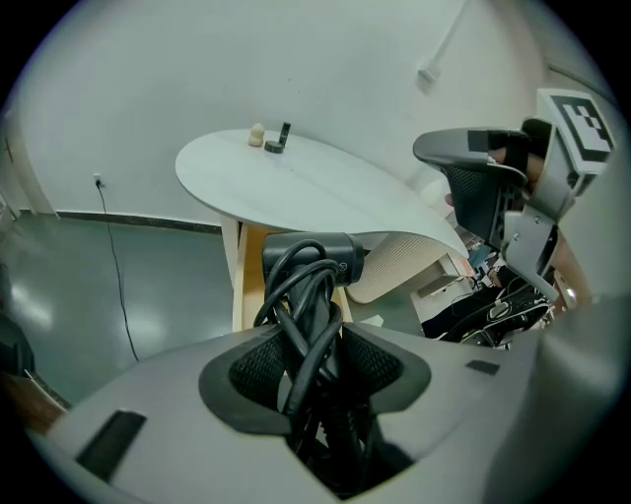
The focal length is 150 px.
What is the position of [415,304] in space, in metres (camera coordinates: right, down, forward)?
(1.187, 0.637, 1.480)

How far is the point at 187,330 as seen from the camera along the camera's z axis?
592mm

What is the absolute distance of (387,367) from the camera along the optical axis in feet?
0.20

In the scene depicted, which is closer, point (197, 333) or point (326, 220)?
point (326, 220)

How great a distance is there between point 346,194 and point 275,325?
0.30m

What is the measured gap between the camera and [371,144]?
608 millimetres

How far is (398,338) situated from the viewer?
0.07 metres

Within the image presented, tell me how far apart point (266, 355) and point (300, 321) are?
0.109ft

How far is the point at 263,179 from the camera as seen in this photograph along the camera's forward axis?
24.0 centimetres

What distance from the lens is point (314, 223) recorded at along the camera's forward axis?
0.692 ft

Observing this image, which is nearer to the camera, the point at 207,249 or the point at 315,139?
the point at 315,139

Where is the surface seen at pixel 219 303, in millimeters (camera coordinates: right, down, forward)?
(-541, 307, 743)

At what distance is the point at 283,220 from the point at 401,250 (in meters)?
0.74

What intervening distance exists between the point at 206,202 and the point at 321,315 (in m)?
0.19

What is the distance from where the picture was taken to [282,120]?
1.644 ft

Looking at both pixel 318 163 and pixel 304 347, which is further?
pixel 318 163

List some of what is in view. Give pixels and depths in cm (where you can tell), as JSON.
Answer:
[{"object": "white oval table", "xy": [325, 193], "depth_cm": 28.4}, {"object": "black hair dryer", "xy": [307, 258], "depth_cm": 13.3}, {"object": "grey office chair", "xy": [472, 183]}]

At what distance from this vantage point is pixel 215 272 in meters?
0.83
